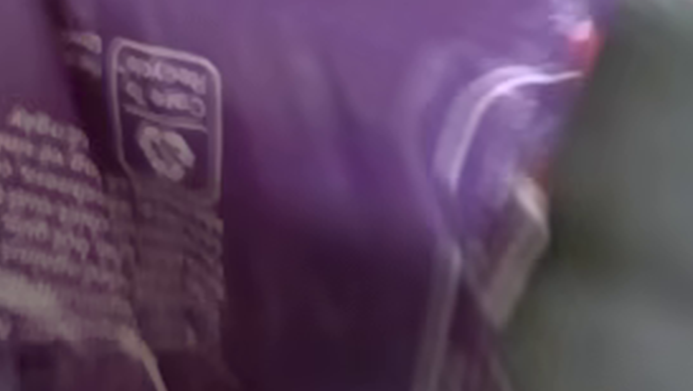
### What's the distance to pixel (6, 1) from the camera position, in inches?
3.1

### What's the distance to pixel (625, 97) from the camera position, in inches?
4.8

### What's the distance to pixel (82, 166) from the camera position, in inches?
3.3

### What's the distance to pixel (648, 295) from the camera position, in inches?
5.2

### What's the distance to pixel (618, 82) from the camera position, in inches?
4.8

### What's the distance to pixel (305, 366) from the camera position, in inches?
3.4

